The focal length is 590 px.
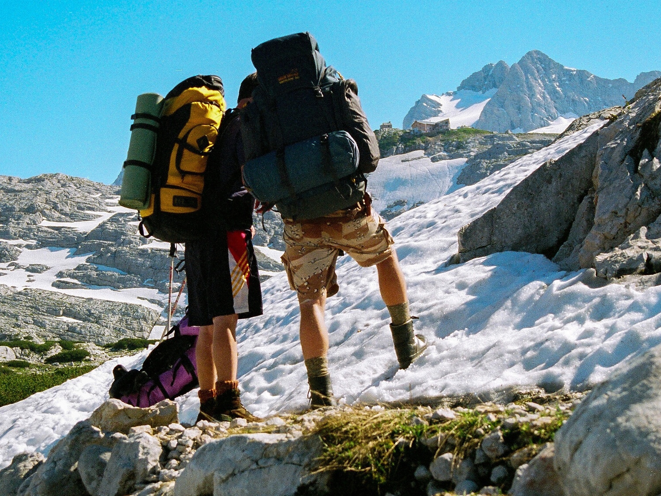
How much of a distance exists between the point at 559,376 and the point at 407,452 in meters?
1.83

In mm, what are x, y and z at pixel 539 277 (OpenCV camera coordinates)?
(2233, 312, 6184)

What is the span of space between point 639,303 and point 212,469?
3474 millimetres

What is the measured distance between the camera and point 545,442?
8.26 ft

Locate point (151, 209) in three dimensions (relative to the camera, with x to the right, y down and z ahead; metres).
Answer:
(-1.50, -0.33, 5.02)

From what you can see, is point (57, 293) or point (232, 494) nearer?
point (232, 494)

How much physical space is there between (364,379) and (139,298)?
77.5 meters

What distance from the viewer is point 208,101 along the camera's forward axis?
202 inches

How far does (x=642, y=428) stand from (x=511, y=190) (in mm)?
5947

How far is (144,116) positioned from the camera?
5103 mm

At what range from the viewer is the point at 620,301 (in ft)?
15.7

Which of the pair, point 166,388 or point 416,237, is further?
point 416,237

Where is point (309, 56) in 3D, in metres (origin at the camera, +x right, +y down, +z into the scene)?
(-0.15, -1.34, 4.13)

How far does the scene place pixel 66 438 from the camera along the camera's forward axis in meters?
4.91

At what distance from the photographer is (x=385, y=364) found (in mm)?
5728

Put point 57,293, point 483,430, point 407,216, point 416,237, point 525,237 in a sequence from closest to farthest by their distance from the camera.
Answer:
point 483,430, point 525,237, point 416,237, point 407,216, point 57,293

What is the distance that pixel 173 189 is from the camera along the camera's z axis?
497cm

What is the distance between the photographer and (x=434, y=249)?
924 centimetres

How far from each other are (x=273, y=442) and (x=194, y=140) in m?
2.77

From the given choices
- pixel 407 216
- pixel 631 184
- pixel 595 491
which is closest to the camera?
pixel 595 491

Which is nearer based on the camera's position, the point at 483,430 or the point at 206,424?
the point at 483,430

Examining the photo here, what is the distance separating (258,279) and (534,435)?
331cm

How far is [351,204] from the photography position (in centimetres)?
408
